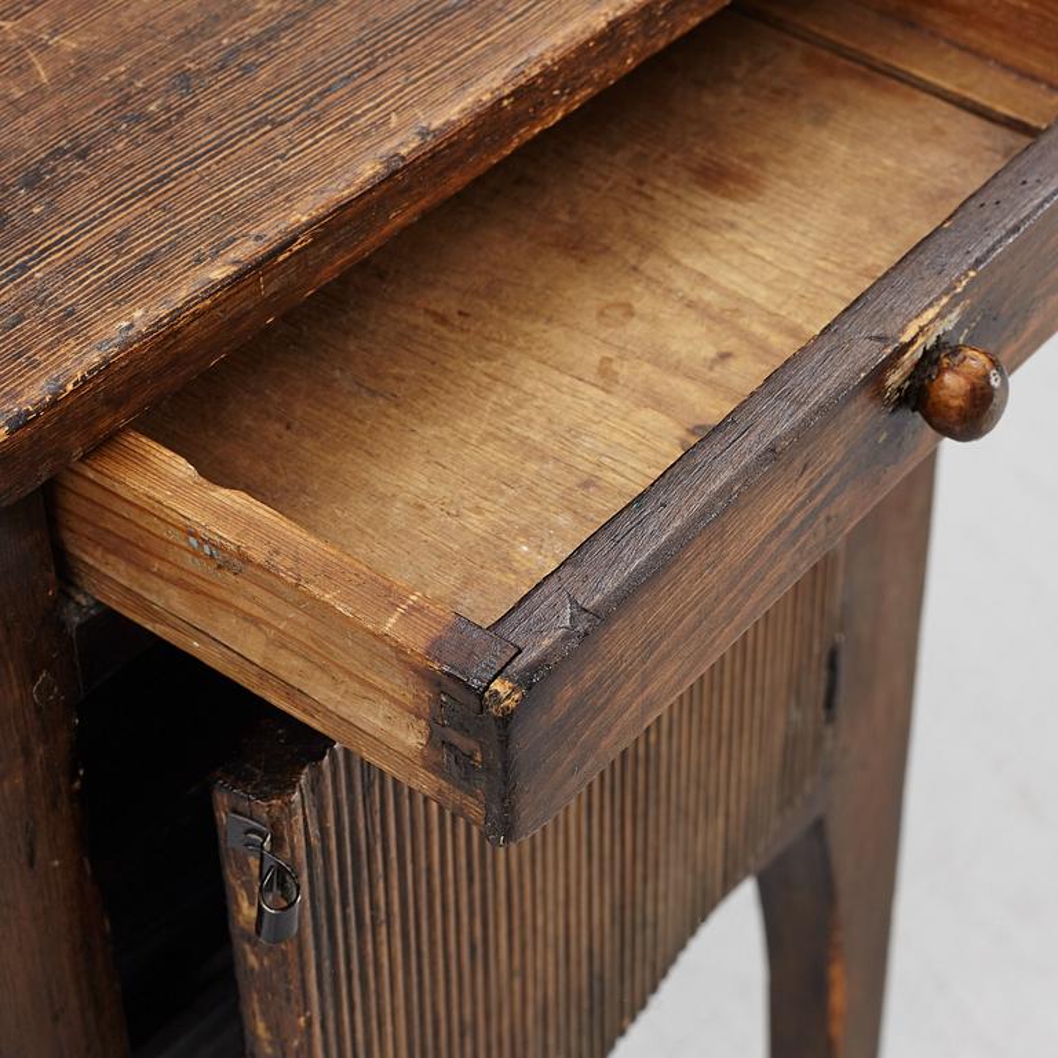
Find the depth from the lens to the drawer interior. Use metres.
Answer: 1.137 metres.
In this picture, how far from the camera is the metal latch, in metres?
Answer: It's 1.085 metres away.
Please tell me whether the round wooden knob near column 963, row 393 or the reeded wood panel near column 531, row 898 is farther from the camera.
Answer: The reeded wood panel is further away.
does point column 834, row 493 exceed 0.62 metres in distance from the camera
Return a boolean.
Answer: True
